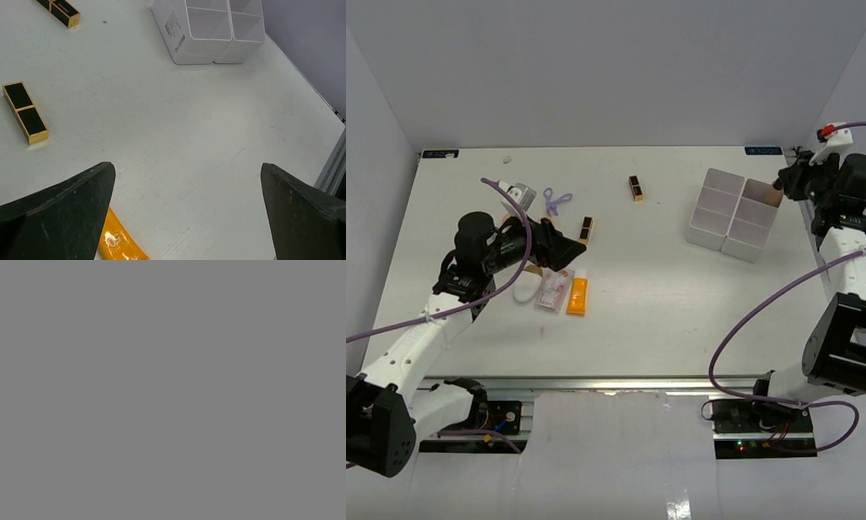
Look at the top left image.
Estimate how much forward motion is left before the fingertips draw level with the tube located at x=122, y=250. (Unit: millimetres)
14 mm in the pointing direction.
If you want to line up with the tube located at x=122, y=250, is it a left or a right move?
left
